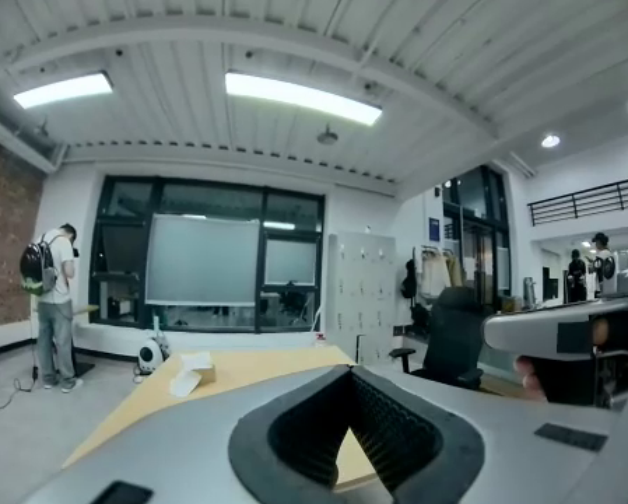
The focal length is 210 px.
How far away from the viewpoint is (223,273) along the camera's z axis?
3.013 m

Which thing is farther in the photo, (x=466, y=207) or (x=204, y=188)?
(x=466, y=207)

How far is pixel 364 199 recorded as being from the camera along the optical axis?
3358 mm

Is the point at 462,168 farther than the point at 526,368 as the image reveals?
Yes

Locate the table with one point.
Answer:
(150, 402)

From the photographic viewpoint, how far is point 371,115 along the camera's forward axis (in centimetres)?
151.3

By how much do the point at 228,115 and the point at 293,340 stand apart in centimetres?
302.8

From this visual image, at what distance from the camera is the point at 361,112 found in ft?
4.899

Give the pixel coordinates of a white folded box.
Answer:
[192, 374]

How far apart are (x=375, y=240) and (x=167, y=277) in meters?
3.001

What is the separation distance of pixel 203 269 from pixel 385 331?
2.722 m

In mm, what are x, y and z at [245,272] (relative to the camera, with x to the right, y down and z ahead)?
(-1013, 291, 3091)

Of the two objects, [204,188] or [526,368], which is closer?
[526,368]

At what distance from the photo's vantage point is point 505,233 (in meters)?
4.938

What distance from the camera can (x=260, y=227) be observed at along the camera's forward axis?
3207mm

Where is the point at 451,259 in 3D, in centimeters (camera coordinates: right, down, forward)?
(239.4, 11.5, 322.6)

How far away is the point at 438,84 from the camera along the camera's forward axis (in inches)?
54.53

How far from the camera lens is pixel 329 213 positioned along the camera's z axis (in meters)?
3.190

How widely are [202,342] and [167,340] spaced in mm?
468
